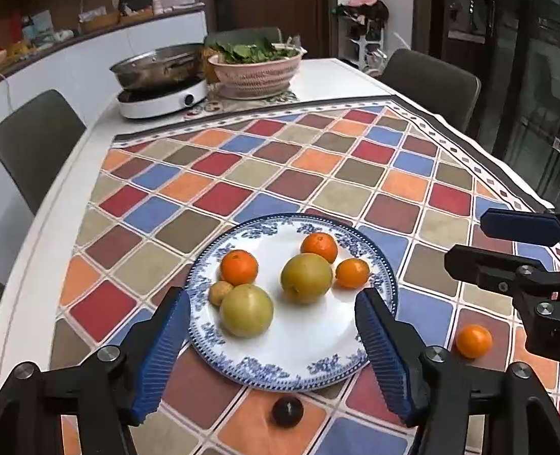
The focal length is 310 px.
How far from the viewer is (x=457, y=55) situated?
1669mm

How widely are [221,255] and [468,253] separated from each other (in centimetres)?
26.9

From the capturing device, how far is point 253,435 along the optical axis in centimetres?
21.4

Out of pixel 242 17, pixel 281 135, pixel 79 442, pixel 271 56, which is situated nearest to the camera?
pixel 79 442

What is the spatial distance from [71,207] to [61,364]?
0.298m

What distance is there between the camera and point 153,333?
88 mm

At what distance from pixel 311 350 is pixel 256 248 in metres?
0.139

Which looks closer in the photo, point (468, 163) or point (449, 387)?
point (449, 387)

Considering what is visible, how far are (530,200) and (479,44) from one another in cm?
203.0

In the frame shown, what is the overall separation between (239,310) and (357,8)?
86.17 inches

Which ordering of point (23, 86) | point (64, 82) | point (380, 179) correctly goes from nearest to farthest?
point (380, 179)
point (23, 86)
point (64, 82)

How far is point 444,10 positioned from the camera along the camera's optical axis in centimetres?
138.4

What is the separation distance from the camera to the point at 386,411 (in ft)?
0.721

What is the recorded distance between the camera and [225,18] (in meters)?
1.886

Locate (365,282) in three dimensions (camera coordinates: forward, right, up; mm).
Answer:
(308, 87, -56)

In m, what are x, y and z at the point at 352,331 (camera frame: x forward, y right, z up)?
(0.275, 0.067, -0.097)

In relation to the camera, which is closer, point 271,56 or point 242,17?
point 271,56

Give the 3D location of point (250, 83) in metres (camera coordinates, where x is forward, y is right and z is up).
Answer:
(0.701, -0.071, 0.347)

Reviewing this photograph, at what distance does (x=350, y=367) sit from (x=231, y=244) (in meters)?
0.193

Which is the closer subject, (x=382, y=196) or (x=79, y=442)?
(x=79, y=442)

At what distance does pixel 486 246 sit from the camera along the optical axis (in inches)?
13.67

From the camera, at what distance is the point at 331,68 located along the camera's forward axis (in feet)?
3.240

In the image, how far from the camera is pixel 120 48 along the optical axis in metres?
1.457
